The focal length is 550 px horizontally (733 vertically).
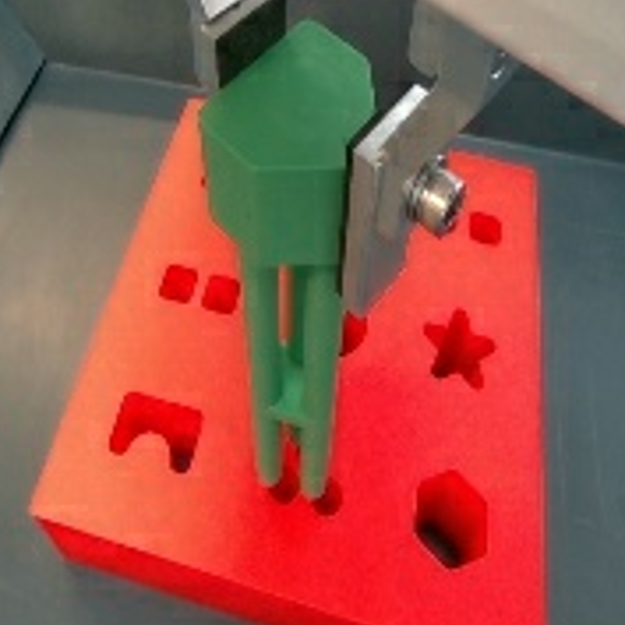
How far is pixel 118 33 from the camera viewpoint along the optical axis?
1.420ft

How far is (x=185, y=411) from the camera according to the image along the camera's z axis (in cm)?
26.8

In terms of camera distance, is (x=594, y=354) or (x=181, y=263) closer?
(x=181, y=263)

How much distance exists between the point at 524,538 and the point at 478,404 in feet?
0.169

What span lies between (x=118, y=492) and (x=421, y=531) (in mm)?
154

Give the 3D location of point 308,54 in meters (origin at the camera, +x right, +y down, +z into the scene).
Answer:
(-0.001, -0.052, 0.151)

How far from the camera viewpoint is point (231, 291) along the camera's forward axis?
1.006 feet

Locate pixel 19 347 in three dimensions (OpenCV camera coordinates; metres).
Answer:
(-0.181, 0.016, 0.327)

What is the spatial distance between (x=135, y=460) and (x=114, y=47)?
0.971 ft

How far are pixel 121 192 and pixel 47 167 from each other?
0.062 metres

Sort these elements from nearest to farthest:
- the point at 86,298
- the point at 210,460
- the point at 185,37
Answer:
the point at 210,460 < the point at 86,298 < the point at 185,37

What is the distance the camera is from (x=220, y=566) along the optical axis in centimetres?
23.2

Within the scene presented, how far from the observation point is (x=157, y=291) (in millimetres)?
295

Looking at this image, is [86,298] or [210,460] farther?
[86,298]

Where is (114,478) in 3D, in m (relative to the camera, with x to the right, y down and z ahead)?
(-0.091, 0.058, 0.247)

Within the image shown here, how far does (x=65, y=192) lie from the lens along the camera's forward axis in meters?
0.387

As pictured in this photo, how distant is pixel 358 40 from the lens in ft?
1.333

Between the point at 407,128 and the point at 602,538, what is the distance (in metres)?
0.256

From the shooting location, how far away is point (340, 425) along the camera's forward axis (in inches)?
10.45

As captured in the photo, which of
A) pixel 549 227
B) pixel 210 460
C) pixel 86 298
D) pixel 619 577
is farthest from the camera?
pixel 549 227

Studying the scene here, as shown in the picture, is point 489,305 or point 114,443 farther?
point 489,305

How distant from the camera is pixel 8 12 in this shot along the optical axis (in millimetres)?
436

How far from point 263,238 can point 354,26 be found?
0.981ft
